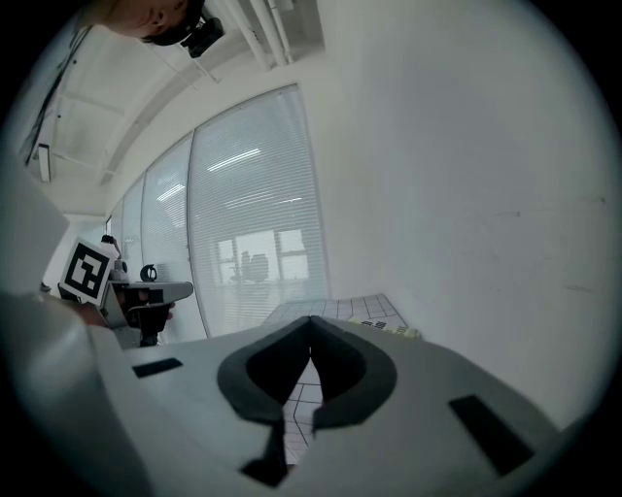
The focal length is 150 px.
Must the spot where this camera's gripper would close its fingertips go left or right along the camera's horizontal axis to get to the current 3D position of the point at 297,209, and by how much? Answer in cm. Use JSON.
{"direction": "left", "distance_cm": 6.5}

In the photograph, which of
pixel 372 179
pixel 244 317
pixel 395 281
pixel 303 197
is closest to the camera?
pixel 395 281

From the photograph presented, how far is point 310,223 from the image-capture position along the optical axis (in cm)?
79.8

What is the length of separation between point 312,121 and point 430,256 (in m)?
0.980

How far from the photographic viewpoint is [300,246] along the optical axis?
2.666ft

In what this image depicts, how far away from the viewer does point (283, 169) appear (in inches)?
32.12

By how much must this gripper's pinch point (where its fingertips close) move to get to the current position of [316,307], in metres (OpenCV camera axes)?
(0.037, 0.261, 0.610)

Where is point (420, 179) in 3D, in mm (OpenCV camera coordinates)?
(261, -160, 282)

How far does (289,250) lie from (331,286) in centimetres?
31.2

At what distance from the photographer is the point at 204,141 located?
949 millimetres

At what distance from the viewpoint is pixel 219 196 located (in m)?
0.913

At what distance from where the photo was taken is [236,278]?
905mm

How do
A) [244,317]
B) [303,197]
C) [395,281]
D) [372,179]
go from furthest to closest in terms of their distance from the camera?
1. [244,317]
2. [303,197]
3. [372,179]
4. [395,281]

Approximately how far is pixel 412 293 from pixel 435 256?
17.6cm

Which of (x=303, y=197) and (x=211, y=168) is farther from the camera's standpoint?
(x=211, y=168)

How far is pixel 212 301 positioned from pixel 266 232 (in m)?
0.716

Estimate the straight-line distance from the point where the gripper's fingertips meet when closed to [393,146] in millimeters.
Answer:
517

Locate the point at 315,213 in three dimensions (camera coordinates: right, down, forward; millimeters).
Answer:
(26, -182, 791)

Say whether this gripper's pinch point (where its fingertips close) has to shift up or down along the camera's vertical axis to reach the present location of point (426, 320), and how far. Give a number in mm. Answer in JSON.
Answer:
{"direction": "down", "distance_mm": 150}

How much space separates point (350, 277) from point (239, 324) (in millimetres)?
843

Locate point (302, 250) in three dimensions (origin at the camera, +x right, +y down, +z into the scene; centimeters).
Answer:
(-4.4, 2.7, 81.1)

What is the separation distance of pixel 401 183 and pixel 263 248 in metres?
0.760

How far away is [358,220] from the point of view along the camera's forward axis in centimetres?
73.5

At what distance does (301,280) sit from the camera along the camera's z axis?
81.8 cm

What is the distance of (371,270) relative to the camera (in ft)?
2.391

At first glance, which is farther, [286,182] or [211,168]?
[211,168]

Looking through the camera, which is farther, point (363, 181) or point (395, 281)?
point (363, 181)
